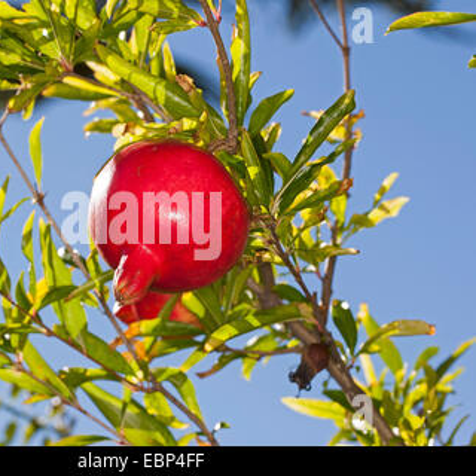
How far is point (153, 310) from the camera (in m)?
1.196
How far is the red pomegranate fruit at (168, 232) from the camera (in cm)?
96.6
